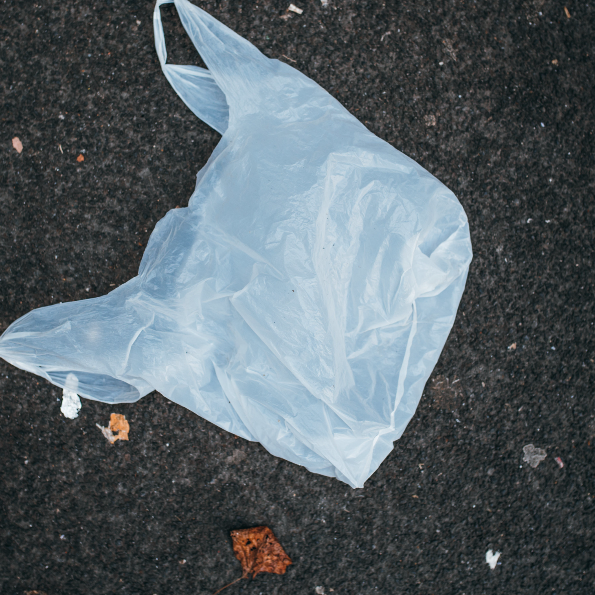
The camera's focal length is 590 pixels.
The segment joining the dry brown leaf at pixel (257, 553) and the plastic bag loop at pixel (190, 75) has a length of 16in.
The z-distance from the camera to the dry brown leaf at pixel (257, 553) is 20in.
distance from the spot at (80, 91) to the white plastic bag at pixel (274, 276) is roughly 9in
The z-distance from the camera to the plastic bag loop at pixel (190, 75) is 19in.
